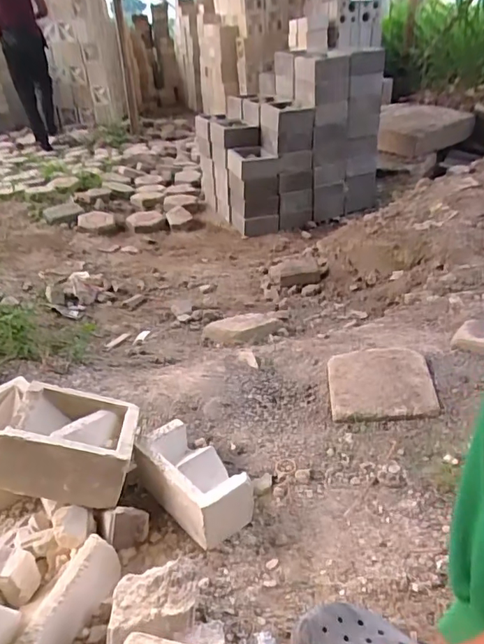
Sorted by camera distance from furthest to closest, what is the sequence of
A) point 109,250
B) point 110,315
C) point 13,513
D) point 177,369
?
point 109,250 → point 110,315 → point 177,369 → point 13,513

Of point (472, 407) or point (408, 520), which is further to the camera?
point (472, 407)

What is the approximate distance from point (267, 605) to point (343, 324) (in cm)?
107.7

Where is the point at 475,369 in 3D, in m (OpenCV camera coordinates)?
(0.483, 0.099, 1.038)

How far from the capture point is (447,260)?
63.04 inches

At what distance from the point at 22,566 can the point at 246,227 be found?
216.8 cm

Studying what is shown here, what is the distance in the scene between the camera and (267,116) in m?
2.415

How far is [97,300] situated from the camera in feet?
6.582

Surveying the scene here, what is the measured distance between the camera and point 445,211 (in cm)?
186.9

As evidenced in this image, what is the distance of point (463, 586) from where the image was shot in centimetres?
46.0

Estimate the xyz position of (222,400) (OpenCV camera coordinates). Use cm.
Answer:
(-4.2, 16.9, 106.8)

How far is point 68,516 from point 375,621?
463 mm

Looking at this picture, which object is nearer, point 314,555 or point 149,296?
point 314,555

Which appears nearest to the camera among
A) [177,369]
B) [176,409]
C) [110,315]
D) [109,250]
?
[176,409]

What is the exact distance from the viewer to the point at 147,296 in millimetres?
2058

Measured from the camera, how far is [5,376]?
115.8 centimetres

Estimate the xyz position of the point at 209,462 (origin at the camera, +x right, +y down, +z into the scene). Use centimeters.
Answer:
(-5.4, 23.2, 81.5)

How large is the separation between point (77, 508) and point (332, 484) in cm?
42.0

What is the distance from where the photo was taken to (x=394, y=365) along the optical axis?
3.378 feet

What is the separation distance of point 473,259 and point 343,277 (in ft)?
1.780

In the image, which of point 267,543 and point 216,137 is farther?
point 216,137

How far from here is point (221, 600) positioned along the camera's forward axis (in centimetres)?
69.4

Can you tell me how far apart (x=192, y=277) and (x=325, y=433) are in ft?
4.525
